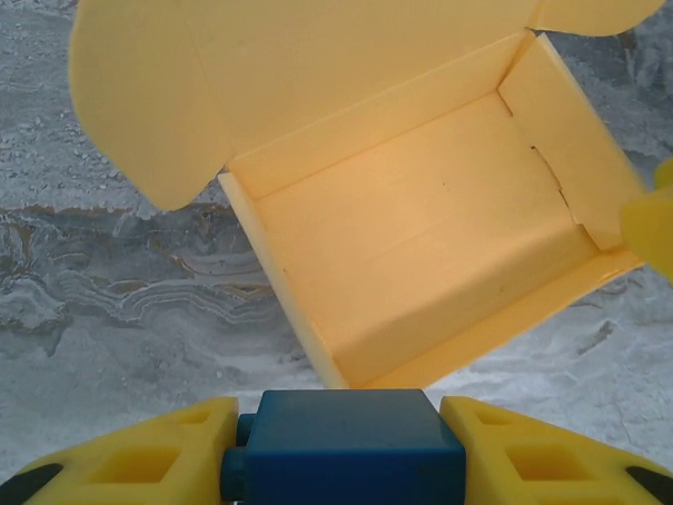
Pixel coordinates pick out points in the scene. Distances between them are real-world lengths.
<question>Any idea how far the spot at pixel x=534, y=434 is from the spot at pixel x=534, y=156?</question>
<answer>18 cm</answer>
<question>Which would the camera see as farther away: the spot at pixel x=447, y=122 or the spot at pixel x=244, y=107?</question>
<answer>The spot at pixel x=447, y=122</answer>
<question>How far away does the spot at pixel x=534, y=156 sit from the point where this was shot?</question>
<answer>22 cm</answer>
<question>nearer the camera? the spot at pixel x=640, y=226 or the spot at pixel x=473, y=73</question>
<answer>The spot at pixel x=640, y=226</answer>
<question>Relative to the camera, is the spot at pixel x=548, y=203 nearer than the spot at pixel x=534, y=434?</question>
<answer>No</answer>
